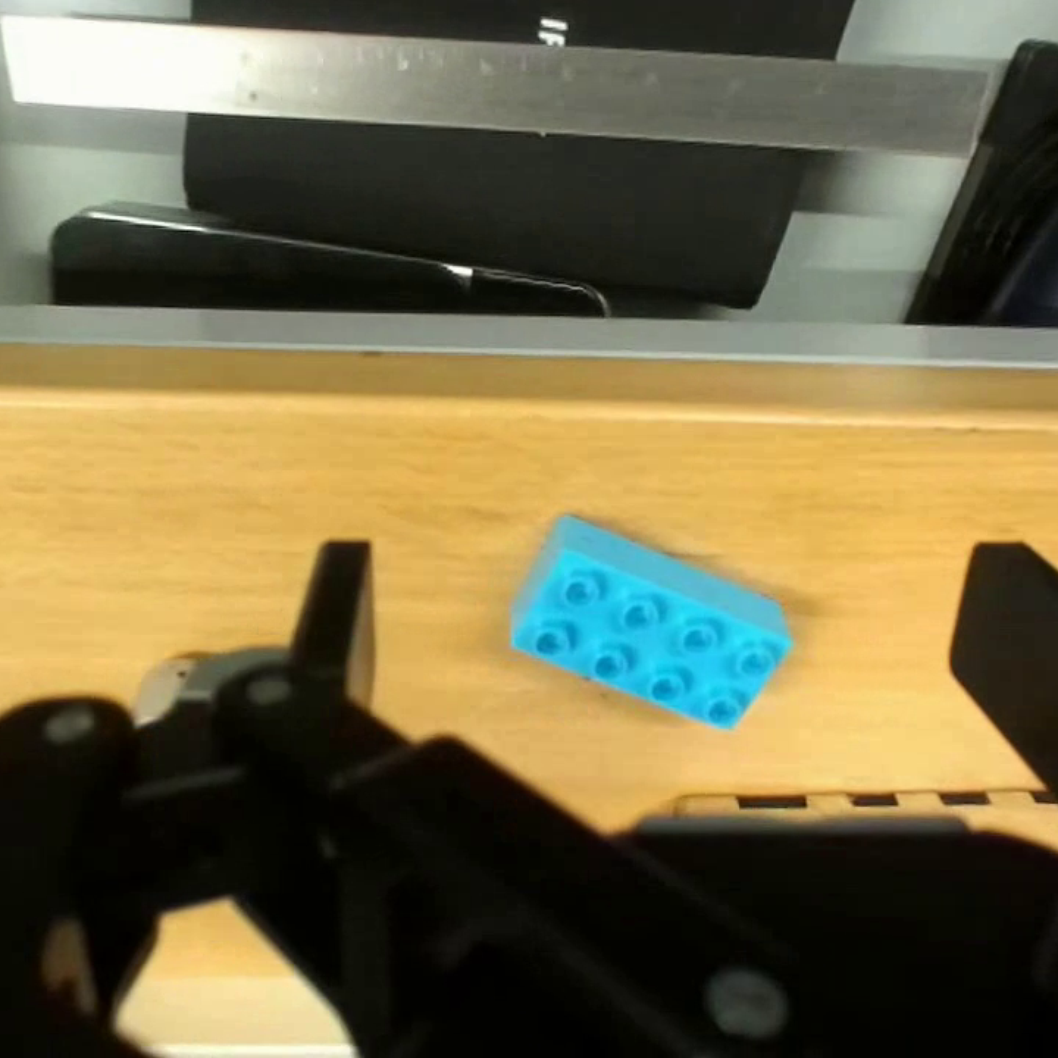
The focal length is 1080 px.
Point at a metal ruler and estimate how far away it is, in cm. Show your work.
Pixel: (485, 84)
Edges: (5, 61), (987, 113)
Apparent span = sqrt((987 - 5)^2 + (113 - 61)^2) = 983 px
Actual span: about 30.7 cm
Depth = focal length * actual span / apparent span = 1080 * 30.7 / 983 = 33.7 cm
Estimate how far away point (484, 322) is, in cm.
32.6
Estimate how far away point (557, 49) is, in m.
0.331
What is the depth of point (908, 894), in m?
0.087
